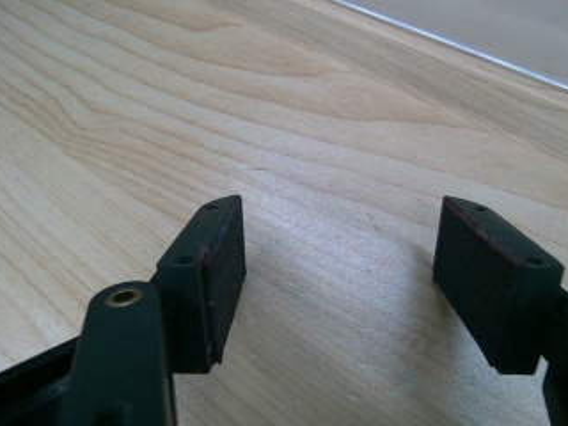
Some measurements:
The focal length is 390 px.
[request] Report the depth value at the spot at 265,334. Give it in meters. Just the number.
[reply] 0.10
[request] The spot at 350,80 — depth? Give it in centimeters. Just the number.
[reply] 15
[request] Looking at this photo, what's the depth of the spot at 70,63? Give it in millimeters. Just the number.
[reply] 160
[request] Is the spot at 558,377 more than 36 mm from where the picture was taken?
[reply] yes
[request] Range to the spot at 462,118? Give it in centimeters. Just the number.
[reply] 14
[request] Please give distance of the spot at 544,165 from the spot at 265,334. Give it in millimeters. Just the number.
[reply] 107
